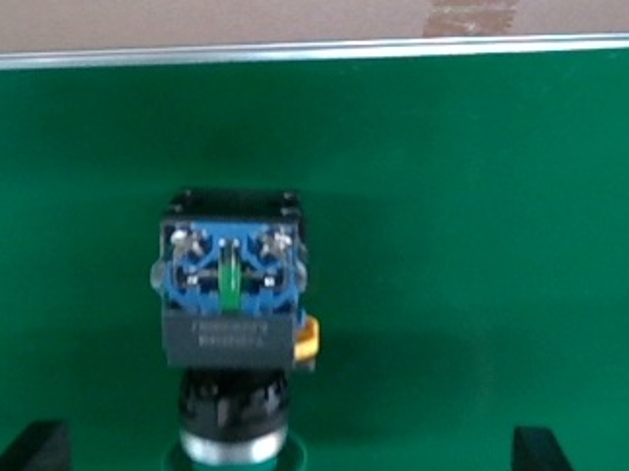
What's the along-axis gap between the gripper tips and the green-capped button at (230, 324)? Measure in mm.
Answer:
Along where the gripper points, the separation between its tips and the green-capped button at (230, 324) is 14 mm.
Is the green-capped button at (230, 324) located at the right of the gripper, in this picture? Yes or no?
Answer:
No
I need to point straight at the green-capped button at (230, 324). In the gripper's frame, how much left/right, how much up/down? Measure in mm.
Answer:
Aligning the claw with the green-capped button at (230, 324) in the tool frame takes 16 mm to the left and 23 mm up.
